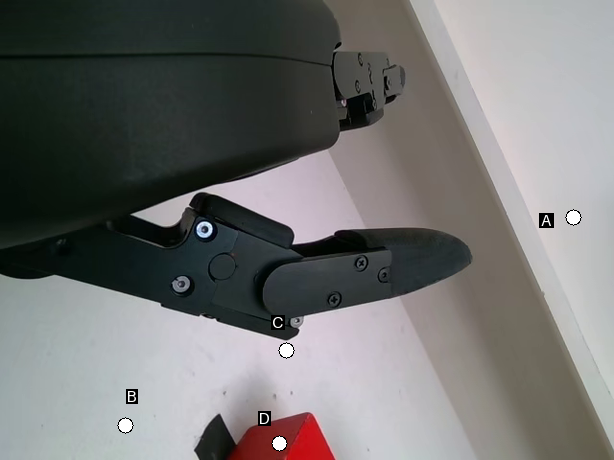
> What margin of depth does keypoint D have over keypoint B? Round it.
The gap is 1 inch.
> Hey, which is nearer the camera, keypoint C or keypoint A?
It looks like keypoint C is nearer.
